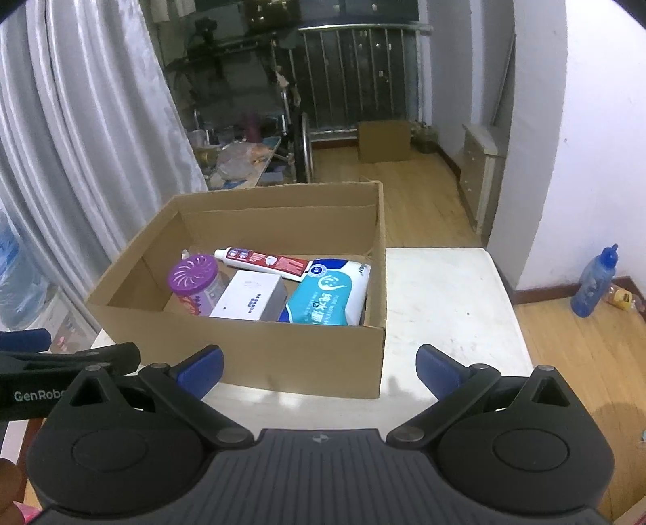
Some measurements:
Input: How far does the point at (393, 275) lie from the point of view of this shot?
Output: 38.2 centimetres
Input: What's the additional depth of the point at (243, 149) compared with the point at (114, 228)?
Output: 34.9 centimetres
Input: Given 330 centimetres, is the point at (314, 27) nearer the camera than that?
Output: yep
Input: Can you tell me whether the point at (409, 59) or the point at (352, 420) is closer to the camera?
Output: the point at (352, 420)
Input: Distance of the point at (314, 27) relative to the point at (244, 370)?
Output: 197.6 centimetres
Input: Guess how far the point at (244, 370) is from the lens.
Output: 25.1 centimetres
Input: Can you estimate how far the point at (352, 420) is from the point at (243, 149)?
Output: 89.1 centimetres
